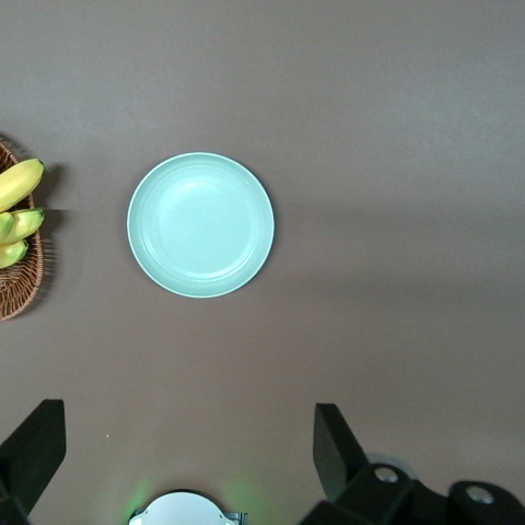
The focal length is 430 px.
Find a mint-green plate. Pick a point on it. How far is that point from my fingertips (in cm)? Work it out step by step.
Where the fingertips would meet: at (190, 427), depth ~ 16.4 cm
Mint-green plate: at (199, 210), depth ~ 59.1 cm
Forward = object depth - fingertip depth = 59.1 - 16.4 = 42.7 cm
Right of the fingertips ~ -1.4 cm
Down from the fingertips ~ -14.1 cm
Distance = sqrt(forward**2 + right**2 + down**2) = sqrt(42.7**2 + (-1.4)**2 + (-14.1)**2) = 45.0 cm
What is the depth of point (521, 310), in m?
0.612
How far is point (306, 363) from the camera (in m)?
0.644
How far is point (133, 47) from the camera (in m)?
0.544
